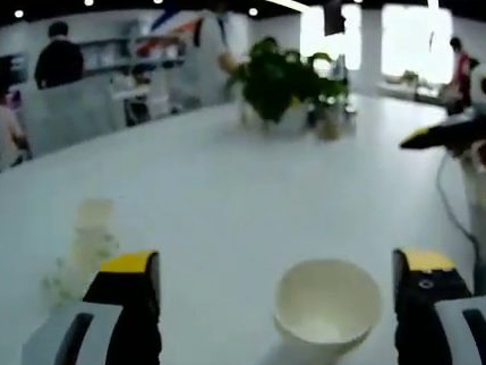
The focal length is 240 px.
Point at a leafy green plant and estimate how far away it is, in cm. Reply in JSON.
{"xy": [276, 78], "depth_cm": 64.9}
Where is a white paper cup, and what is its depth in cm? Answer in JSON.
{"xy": [325, 291], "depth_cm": 14.1}
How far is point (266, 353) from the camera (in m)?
0.167
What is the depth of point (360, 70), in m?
5.084
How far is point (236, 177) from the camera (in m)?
0.517
